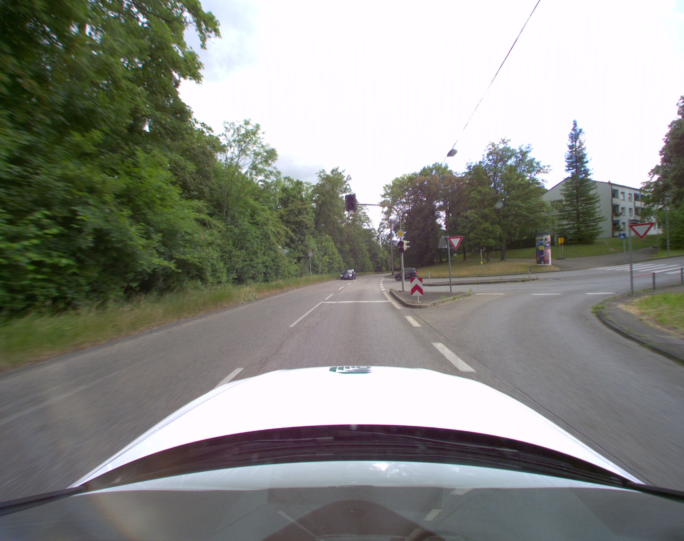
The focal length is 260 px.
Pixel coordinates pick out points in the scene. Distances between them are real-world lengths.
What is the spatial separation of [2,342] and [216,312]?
5283 mm

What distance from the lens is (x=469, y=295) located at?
13815mm

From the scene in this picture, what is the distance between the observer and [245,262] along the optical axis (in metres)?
14.1

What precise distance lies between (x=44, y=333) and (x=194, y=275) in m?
5.82

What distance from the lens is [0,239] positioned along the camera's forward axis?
4.42 meters

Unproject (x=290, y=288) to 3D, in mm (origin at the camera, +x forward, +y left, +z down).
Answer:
(19010, 4194, 1451)

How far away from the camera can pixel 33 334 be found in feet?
14.5

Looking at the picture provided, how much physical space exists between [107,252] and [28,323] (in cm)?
280

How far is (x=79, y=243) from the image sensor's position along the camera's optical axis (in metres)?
5.76

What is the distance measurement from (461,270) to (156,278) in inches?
1373

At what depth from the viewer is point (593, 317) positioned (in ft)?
27.6

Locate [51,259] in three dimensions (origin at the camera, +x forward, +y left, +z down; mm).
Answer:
(5251, 6055, -186)

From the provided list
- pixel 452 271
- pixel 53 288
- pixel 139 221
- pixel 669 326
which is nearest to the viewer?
pixel 53 288

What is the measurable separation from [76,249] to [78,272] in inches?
27.9

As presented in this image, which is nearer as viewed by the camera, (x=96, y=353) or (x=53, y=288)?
(x=96, y=353)

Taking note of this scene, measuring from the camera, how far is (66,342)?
4.78 meters

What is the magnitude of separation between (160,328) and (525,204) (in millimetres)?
39221

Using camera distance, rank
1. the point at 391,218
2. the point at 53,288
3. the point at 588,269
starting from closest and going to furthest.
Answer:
the point at 53,288, the point at 588,269, the point at 391,218

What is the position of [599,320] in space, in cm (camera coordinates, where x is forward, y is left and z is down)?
(788, -778, 155)

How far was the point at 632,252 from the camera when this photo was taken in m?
31.0

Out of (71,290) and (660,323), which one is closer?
(71,290)

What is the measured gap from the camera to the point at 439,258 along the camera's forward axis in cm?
5235

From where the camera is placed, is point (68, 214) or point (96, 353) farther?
point (68, 214)
